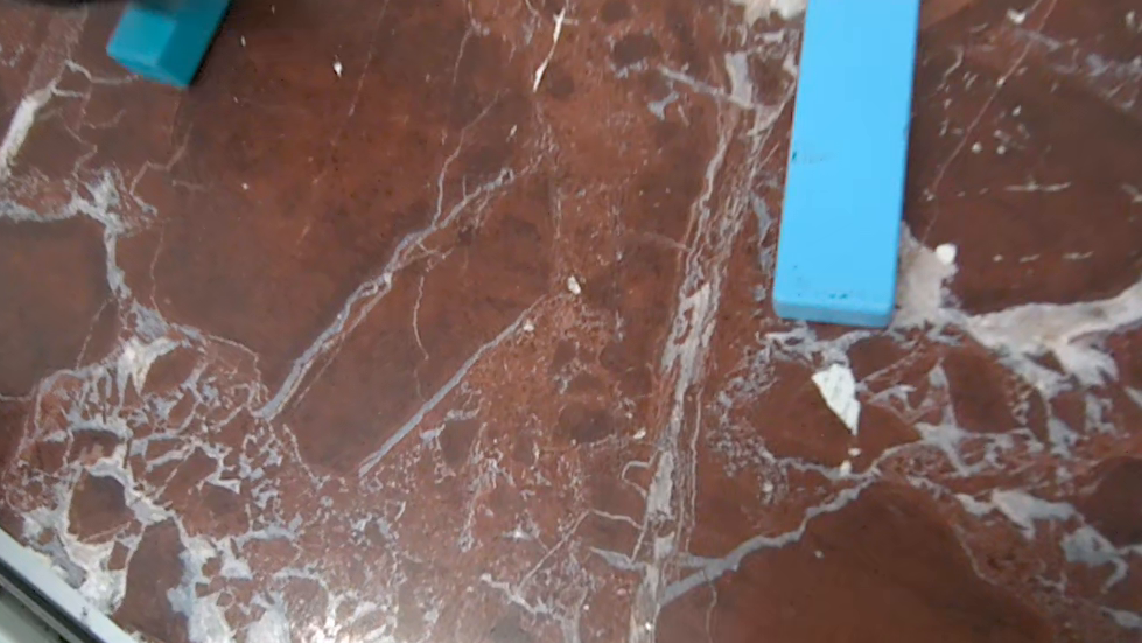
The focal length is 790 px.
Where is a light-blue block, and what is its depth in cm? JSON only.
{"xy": [857, 51], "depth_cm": 20.9}
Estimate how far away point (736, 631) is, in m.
0.19
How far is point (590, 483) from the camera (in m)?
0.21
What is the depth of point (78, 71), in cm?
30.7
